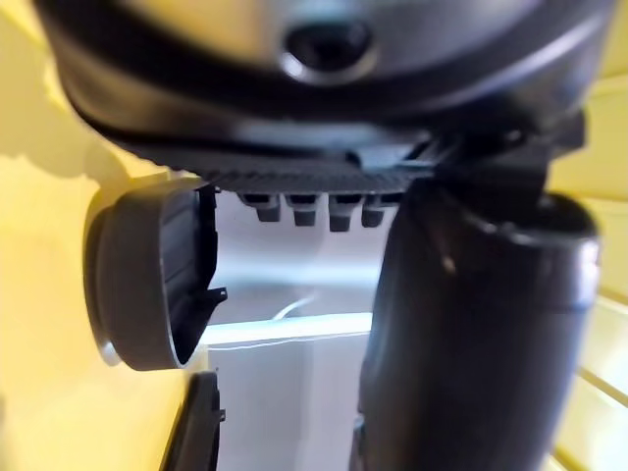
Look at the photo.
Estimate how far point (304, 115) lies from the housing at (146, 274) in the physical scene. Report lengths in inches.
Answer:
~6.5 inches
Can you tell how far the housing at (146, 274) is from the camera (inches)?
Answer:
~6.8 inches
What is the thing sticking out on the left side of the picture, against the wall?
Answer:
A hollow black plastic-looking part
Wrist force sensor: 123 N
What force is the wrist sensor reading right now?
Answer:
123 N
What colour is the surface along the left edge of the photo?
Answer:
The surface along the left edge is yellow.
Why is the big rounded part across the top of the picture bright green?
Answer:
It isn't green; it's mostly black.
